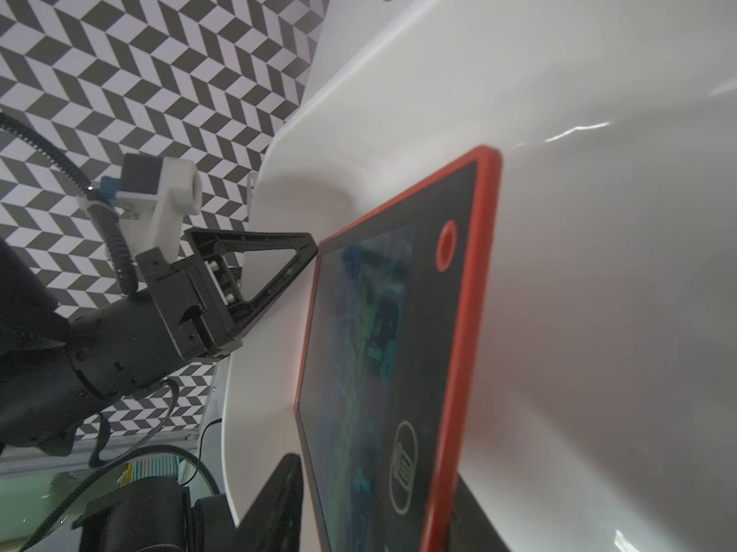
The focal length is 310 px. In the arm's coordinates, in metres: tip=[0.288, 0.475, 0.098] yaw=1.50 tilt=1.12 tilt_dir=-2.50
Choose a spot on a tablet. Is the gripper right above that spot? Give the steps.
Tablet: at (402, 266)
Where the gripper would land: (335, 465)
Offset right in the image ≈ 0.025 m
Offset up in the image ≈ 0.054 m
Image right, in the arm's axes = (cos(yaw), sin(yaw)) = (cos(1.50), sin(1.50)) = (0.071, 0.997)
Image up, in the arm's axes = (-sin(yaw), cos(yaw)) = (-0.997, 0.071)
Move = offset right · image right + offset up · image up = 0.025 · (0.071, 0.997) + 0.054 · (-0.997, 0.071) = (-0.052, 0.029) m
Goal = tip + move = (0.288, 0.475) + (-0.052, 0.029) = (0.236, 0.504) m
Length of the move = √((-0.052)² + 0.029²) = 0.060 m
Lined up (within 0.02 m)? 0.060 ≥ 0.02, so no
